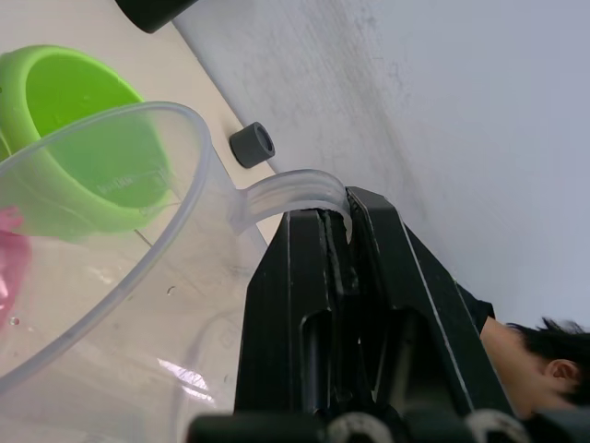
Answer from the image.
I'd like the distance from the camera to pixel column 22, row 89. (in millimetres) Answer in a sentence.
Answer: I'd say 157 mm.
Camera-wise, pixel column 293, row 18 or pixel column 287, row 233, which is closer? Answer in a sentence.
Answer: Pixel column 287, row 233 is closer to the camera.
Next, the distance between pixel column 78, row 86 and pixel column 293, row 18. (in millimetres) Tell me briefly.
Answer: Straight line: 449 mm.
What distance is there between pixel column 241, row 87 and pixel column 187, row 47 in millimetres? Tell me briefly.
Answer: ~108 mm
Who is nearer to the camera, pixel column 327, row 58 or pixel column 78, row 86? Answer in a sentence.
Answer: Pixel column 78, row 86 is the nearer one.
